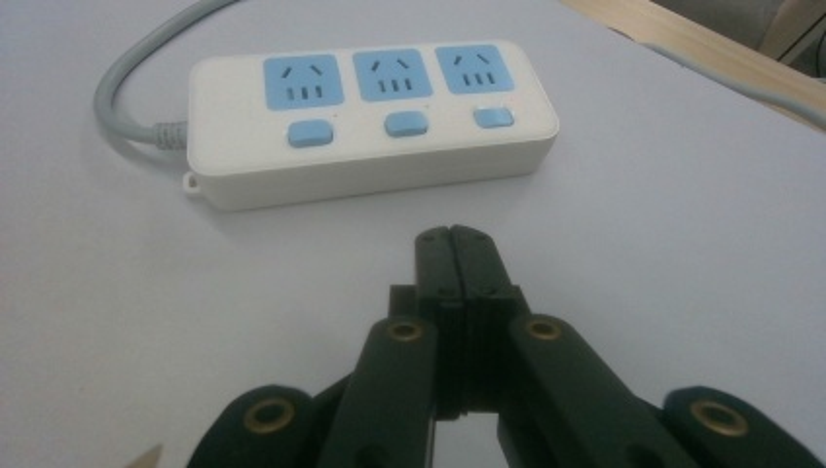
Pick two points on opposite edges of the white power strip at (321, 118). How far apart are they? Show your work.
Physical size ≈ 22.6 cm
Endpoints: (100, 85), (545, 153)
Size in the image = √((545 - 100)² + (153 - 85)²) = 450 px
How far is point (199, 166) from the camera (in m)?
0.170
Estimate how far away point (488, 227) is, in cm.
20.4
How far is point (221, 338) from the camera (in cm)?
16.7
